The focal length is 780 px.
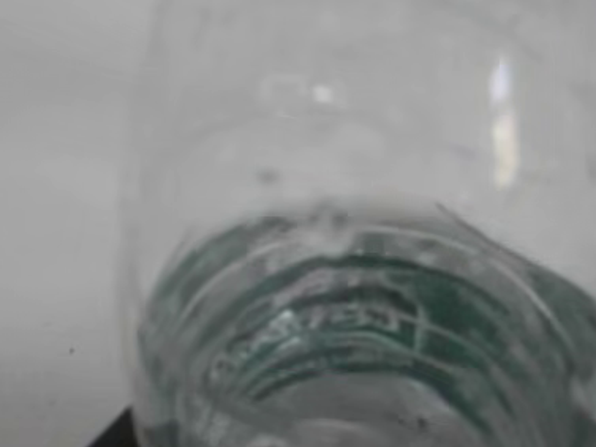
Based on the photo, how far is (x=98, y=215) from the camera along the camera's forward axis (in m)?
0.28

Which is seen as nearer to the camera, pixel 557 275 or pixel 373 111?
pixel 557 275

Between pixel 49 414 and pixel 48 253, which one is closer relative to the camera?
pixel 49 414

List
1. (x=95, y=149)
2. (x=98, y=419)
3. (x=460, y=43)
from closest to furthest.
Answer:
(x=98, y=419), (x=95, y=149), (x=460, y=43)

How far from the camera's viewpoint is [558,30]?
16.55 inches

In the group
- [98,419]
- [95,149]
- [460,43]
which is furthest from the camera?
[460,43]

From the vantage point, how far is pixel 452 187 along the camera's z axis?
0.973 feet

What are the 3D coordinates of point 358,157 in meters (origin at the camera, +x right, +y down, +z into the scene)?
(0.024, -0.027, 0.312)

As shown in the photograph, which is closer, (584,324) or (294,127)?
(584,324)

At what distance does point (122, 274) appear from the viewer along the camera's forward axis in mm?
252

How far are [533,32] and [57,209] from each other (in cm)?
27.2

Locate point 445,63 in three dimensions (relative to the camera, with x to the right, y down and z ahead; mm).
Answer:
(73, -79, 382)

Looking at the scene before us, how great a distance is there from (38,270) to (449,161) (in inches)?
6.30

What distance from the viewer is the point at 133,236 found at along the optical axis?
0.896 ft

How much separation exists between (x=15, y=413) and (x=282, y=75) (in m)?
0.22

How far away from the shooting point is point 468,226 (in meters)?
0.28

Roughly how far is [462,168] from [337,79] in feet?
0.29

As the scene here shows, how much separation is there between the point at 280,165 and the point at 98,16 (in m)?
0.20

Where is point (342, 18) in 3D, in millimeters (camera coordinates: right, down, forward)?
(24, -111, 420)

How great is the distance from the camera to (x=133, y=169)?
12.23 inches

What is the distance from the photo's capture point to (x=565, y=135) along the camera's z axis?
33.1cm

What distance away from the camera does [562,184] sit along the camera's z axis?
0.980 feet

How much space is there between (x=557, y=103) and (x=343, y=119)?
4.01 inches
